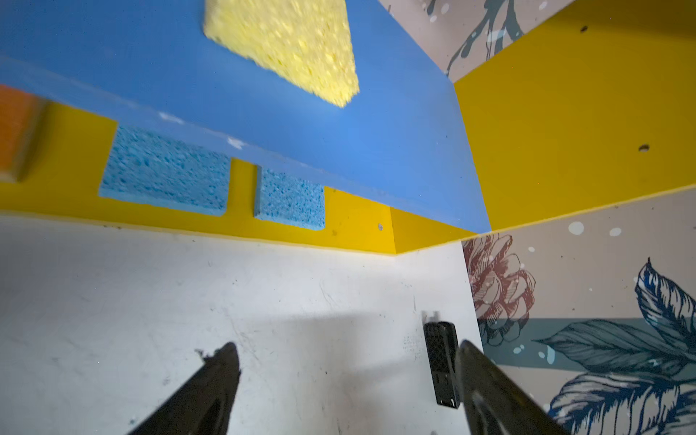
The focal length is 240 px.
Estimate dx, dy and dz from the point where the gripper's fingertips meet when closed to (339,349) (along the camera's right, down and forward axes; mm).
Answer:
(-7, 91, 176)

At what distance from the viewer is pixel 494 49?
1.532 ft

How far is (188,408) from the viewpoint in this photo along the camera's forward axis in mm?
65

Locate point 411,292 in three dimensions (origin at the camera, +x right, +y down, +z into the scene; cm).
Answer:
(10.2, 11.8, 38.6)

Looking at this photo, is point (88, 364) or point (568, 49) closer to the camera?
point (88, 364)

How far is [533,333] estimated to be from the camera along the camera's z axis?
19.55 inches

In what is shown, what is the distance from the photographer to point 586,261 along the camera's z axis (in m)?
0.454

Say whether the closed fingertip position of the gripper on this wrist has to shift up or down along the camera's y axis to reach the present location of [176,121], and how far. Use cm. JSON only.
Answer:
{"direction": "up", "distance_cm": 8.0}

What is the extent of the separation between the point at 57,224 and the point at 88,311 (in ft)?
0.183

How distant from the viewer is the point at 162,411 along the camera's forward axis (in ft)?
0.207

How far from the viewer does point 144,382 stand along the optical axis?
0.163 meters

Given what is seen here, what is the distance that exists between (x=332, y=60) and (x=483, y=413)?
0.156 metres

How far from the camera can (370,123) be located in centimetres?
16.8

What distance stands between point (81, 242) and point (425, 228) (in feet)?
1.098

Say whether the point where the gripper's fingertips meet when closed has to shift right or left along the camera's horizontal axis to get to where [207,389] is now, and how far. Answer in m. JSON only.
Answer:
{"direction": "left", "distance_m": 0.041}

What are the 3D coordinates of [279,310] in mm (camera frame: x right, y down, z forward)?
(-65, 89, 237)

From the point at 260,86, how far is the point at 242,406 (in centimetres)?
22.0

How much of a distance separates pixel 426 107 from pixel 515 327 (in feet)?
1.677

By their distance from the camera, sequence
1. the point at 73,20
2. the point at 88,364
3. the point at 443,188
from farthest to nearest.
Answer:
the point at 443,188, the point at 88,364, the point at 73,20

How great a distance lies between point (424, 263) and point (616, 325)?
1.093 ft

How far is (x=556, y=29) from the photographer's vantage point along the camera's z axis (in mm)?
258

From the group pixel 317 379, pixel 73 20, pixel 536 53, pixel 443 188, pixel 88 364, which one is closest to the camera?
pixel 73 20

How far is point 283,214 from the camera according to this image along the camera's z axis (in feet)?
0.785

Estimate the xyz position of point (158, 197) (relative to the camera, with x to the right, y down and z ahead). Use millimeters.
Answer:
(-133, -10, 174)

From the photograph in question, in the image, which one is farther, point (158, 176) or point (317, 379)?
point (317, 379)

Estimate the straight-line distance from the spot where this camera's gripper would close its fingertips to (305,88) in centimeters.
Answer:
12.0
